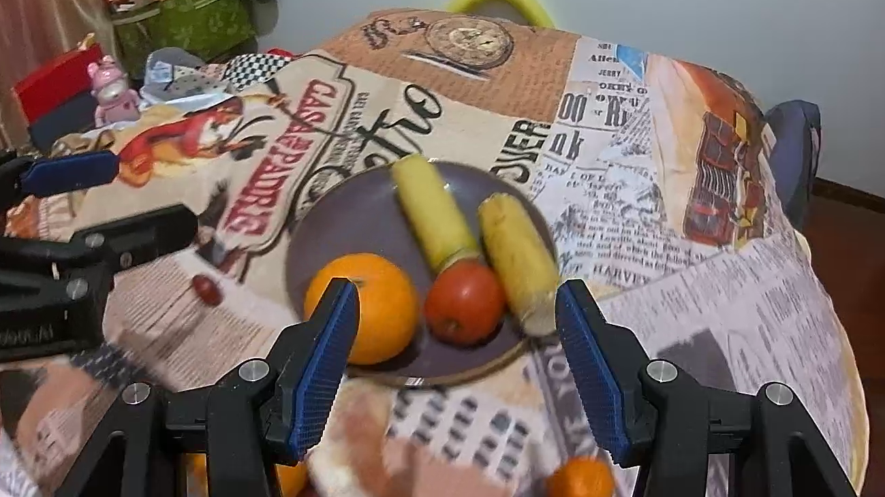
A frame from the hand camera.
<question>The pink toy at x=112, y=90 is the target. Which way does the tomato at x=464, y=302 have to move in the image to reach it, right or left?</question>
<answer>Left.</answer>
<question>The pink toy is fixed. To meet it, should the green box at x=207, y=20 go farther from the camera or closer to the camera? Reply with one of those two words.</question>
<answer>Closer.</answer>
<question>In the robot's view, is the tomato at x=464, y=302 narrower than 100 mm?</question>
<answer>Yes.</answer>
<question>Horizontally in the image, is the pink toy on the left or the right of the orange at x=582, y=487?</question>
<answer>Left.</answer>
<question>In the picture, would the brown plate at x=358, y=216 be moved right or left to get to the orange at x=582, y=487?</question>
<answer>Right.</answer>
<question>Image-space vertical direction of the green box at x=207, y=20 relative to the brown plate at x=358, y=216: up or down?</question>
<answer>Up.</answer>
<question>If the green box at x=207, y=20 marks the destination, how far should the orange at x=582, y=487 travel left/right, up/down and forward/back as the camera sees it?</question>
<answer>Left 967 mm; up 767 mm; forward 1090 mm.</answer>
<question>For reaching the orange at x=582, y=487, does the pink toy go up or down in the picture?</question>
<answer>Down.</answer>
